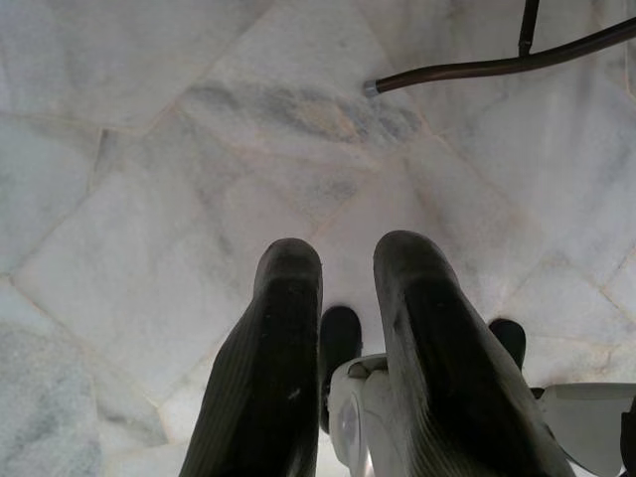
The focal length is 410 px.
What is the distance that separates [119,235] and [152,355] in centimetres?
19.7

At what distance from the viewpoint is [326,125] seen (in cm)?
65.8

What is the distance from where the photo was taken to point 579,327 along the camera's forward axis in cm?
65.8

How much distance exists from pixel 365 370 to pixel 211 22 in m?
0.607

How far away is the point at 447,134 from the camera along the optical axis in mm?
665

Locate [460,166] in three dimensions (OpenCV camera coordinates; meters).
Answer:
(0.228, -0.116, 0.664)

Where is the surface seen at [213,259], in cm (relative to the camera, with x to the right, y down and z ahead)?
(-17.1, 3.5, 64.4)

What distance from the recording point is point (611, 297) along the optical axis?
2.177ft

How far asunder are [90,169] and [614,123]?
870 mm

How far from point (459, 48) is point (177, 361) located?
2.235ft

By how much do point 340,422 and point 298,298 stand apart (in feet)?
0.927

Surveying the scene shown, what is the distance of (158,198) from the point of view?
647 mm

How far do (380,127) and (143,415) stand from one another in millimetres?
589

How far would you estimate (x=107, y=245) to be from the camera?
64.2 centimetres

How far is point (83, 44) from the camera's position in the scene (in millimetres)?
653

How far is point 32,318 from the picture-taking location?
63.1cm

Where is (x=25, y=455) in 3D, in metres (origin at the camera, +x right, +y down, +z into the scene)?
(-0.451, 0.332, 0.618)

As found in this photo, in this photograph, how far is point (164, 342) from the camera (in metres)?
0.636
